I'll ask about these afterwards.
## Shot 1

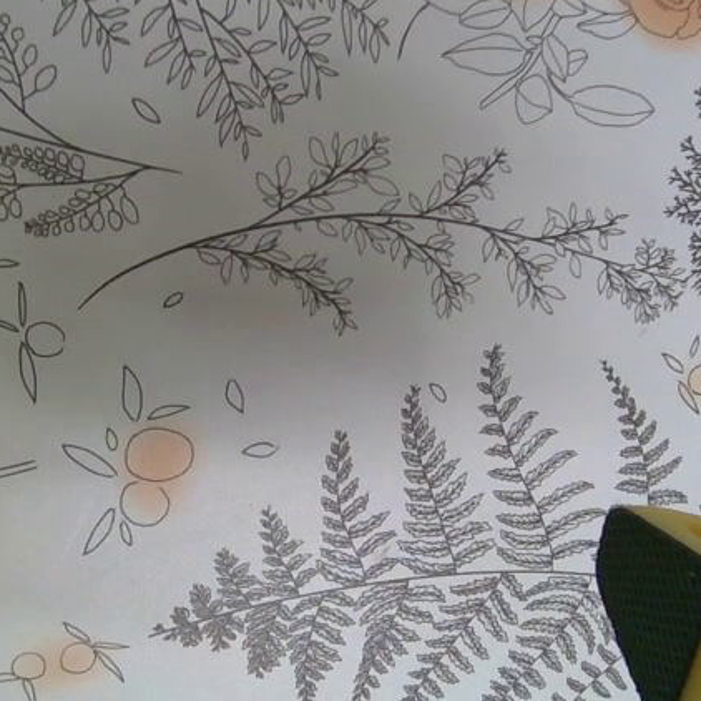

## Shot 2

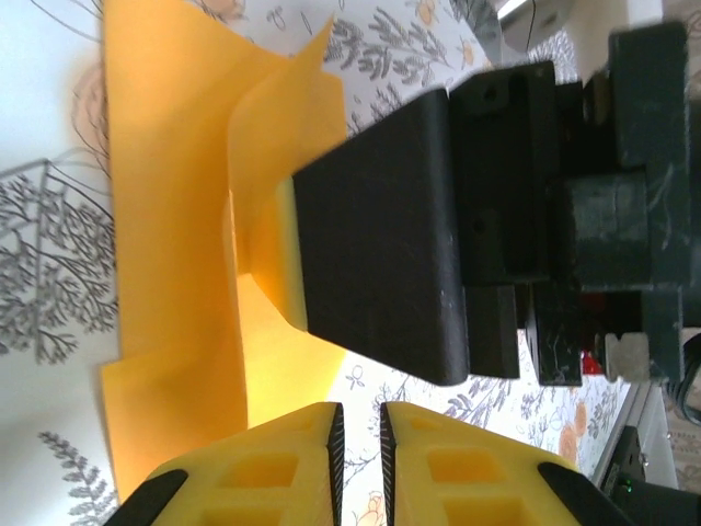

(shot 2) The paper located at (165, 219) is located 7.8 centimeters from the end effector's fingertips.
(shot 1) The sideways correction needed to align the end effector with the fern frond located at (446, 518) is 3.7 centimeters to the right.
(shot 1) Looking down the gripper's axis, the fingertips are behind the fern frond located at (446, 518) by 3.6 centimeters.
